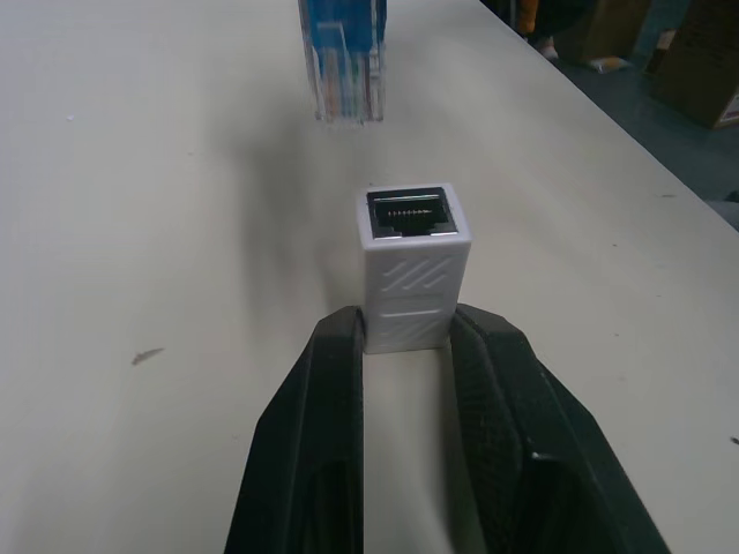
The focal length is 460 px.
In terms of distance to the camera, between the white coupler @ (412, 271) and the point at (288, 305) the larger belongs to the point at (288, 305).
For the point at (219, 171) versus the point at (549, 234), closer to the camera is the point at (549, 234).
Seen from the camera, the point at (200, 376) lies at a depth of 3.9 in.
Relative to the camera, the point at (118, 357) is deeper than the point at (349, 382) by 1.3 in.
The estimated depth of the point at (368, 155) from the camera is 6.2 in.
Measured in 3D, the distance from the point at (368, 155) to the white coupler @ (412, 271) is 3.3 in.
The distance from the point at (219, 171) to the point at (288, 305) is 2.6 in.
